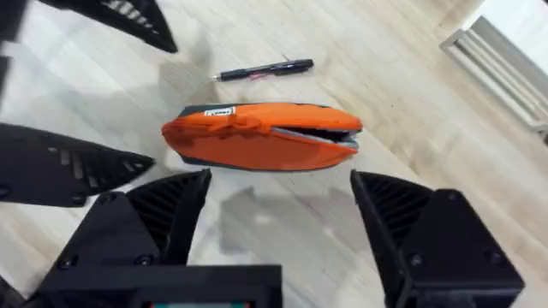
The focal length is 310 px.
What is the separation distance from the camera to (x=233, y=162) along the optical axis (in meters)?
0.379

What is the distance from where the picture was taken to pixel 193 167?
0.413m

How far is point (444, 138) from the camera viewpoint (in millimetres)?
440

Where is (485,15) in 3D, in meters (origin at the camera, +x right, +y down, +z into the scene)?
(0.269, -0.174, 0.406)

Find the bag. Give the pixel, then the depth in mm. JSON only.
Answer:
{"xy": [260, 136], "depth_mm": 336}

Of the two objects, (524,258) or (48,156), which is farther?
(524,258)

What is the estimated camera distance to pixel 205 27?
0.435 meters

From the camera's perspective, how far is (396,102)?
0.441 m

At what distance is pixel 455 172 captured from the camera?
0.435 meters

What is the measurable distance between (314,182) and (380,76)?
17.8 cm

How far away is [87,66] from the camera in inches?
16.50

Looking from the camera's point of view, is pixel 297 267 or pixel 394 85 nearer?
pixel 297 267

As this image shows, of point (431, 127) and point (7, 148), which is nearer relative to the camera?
point (7, 148)

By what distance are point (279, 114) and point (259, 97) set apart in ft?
0.339

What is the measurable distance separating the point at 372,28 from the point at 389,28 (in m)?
0.024

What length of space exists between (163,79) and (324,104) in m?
0.223

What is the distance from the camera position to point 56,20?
1.387ft

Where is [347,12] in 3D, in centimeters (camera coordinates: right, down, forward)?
(10.0, -19.8, 45.1)
